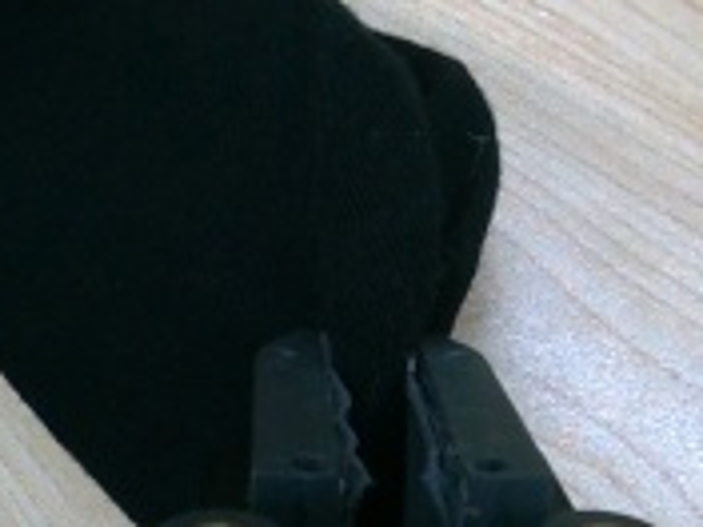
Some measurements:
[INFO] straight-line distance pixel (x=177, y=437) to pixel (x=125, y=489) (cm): 1.2
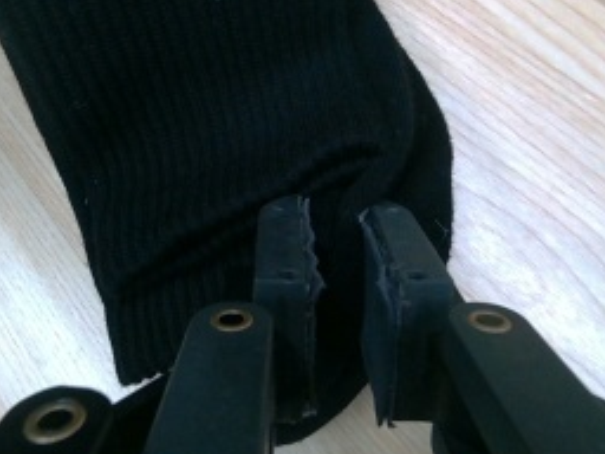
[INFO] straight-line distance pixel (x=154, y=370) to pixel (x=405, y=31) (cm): 10.5
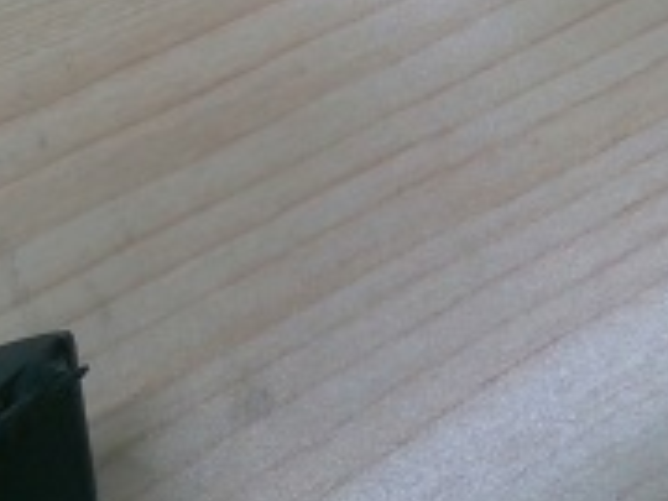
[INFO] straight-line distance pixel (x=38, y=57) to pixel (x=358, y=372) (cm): 7.6
